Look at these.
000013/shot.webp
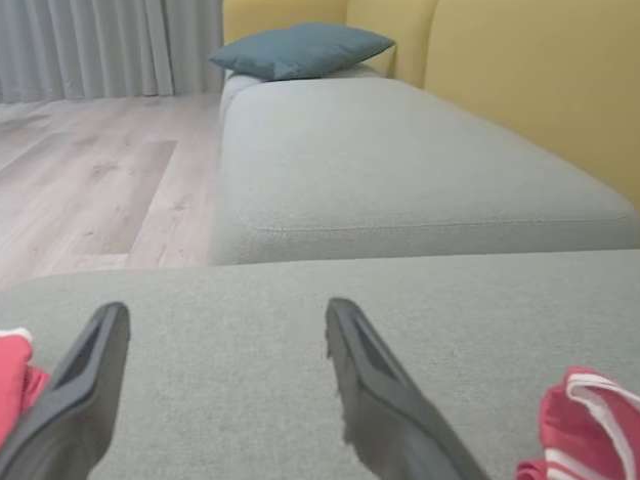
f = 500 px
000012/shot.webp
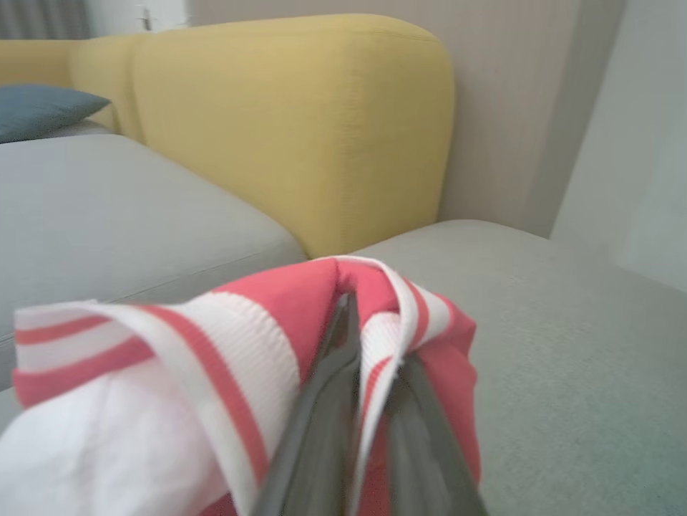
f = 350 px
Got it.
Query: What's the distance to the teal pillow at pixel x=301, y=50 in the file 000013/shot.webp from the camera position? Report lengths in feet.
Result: 5.5 feet from the camera.
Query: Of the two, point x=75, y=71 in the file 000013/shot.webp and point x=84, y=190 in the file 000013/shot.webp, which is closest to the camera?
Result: point x=84, y=190 in the file 000013/shot.webp
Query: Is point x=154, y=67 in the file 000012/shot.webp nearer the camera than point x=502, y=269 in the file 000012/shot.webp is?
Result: no
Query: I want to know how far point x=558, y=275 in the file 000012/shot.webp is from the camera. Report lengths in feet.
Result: Close to 1.5 feet.
